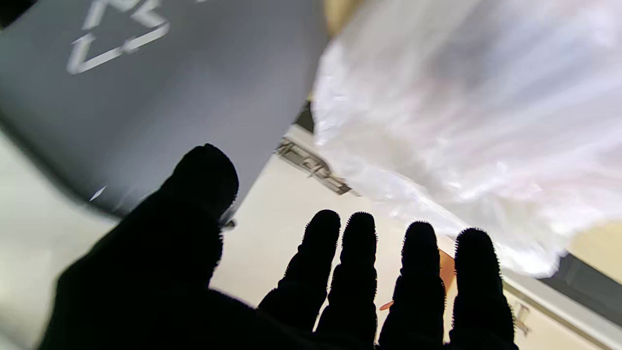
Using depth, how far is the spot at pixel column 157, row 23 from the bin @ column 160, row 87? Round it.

4 cm.

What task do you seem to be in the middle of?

Possibly handling rubbish or recycling

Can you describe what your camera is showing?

A black hand with spread fingers is silhouetted in front of a grey container with a white recycling symbol and a translucent white plastic bag, with a pale surface behind them.

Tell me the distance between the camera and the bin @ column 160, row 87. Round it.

20 cm.

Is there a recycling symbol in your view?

Yes, there is.

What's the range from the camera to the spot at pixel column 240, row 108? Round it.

24 cm.

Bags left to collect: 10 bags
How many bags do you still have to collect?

10 bags

